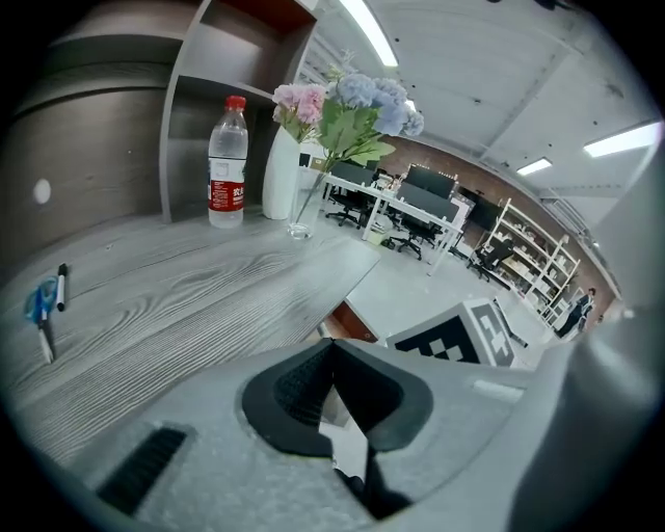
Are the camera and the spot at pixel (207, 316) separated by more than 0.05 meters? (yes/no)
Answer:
Yes.
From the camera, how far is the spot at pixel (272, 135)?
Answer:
0.321 meters.
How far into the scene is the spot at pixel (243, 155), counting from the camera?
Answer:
0.208 meters.
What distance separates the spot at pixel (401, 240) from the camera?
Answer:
2.652 meters.
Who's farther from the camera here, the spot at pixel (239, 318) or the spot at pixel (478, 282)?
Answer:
The spot at pixel (478, 282).
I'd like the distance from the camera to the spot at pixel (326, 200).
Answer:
3.260 meters.
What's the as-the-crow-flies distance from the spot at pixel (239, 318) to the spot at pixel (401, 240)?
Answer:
2.878 meters.
